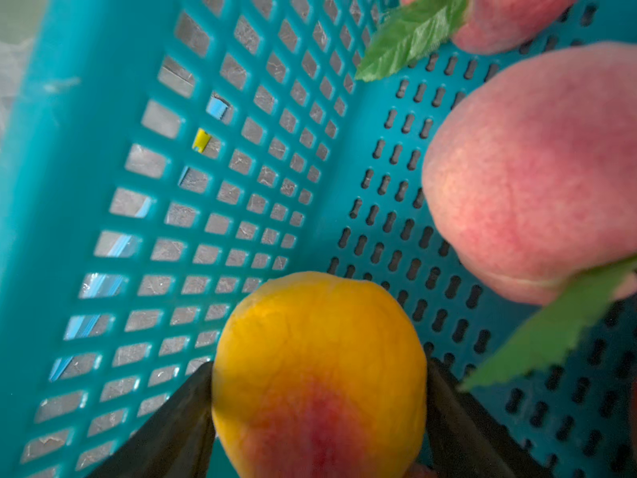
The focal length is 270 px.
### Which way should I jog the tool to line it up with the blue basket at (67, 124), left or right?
left

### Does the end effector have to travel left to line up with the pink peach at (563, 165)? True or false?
False.

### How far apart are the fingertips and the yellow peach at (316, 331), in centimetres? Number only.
3.0

